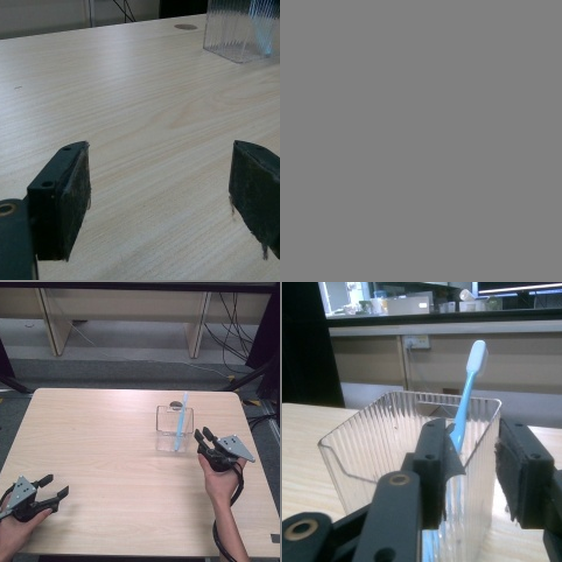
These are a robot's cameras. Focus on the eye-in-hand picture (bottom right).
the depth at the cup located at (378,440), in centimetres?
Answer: The depth is 23.2cm.
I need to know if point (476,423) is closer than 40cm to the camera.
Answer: yes
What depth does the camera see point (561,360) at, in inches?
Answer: It's roughly 48.1in from the lens.
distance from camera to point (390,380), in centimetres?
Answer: Its depth is about 169.4cm.
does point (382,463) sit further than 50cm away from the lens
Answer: no
